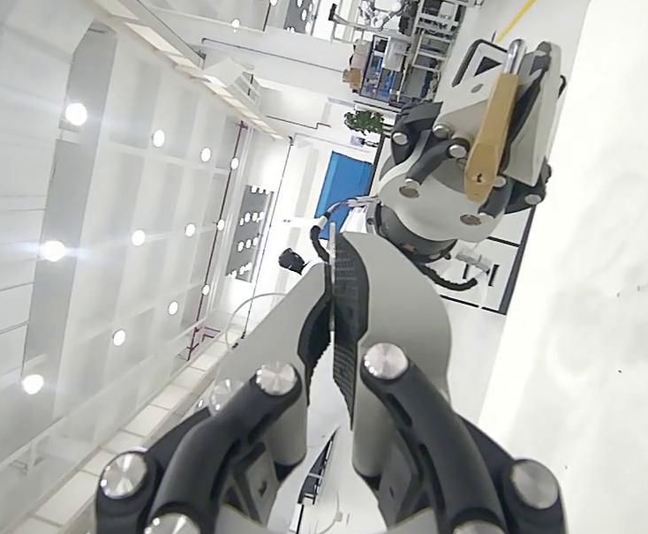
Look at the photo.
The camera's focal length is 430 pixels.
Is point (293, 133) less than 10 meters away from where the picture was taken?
yes
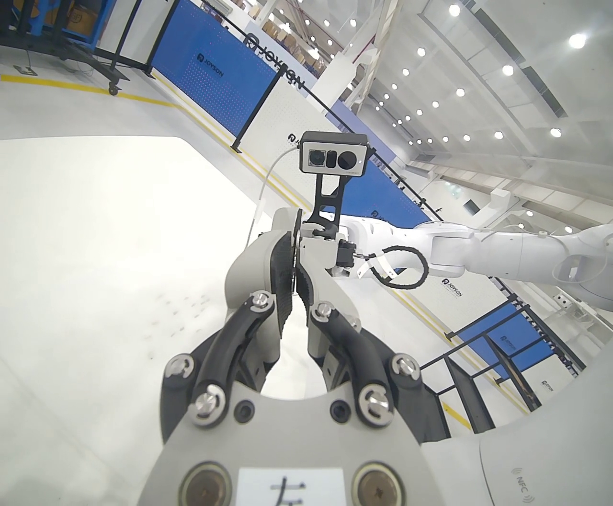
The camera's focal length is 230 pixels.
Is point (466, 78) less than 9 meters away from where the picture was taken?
yes
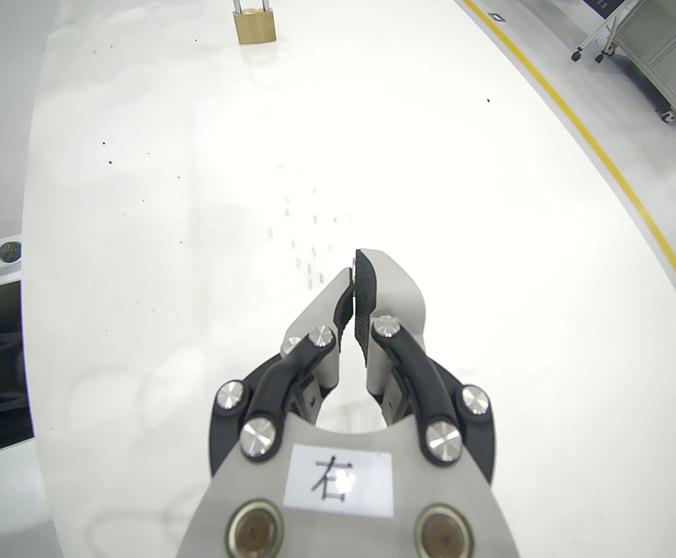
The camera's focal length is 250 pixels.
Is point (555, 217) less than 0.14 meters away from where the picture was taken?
no
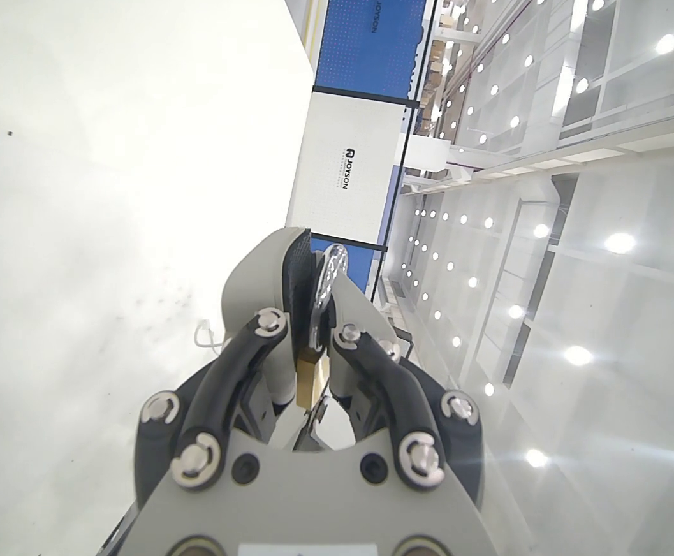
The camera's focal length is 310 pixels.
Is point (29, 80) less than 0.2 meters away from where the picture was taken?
yes
